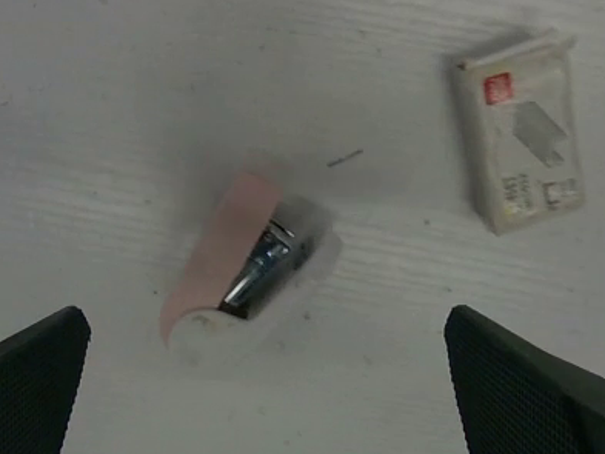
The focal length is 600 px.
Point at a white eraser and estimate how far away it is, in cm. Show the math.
Pixel: (521, 151)
Opposite edges: (464, 142), (574, 121)
Span in the image = sqrt((574 - 464)**2 + (142 - 121)**2) = 112 px
Physical span ~ 3.3 cm
Depth = focal length * physical span / span in the image = 600 * 3.3 / 112 = 17.7 cm
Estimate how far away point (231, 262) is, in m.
0.189
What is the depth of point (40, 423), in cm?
12.5
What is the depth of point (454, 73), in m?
0.188
